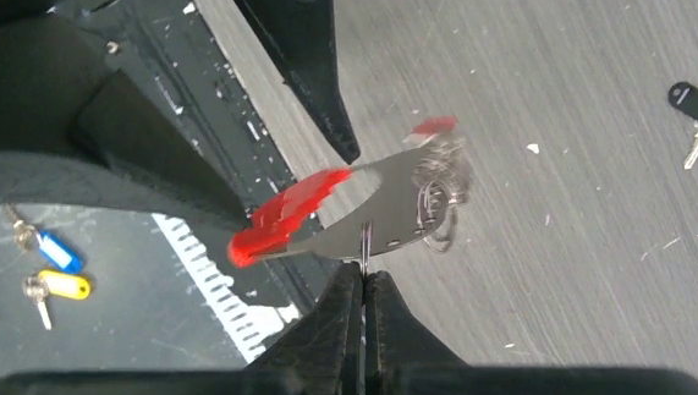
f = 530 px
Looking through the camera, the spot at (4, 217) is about 47.6 cm away.
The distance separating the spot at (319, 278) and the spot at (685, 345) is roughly 34.8 cm.
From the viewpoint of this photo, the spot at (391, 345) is 8.7 cm away.
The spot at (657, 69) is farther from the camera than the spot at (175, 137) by 27.0 cm.
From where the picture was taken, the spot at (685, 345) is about 47.4 cm away.
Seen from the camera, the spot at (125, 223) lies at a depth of 47.3 cm.
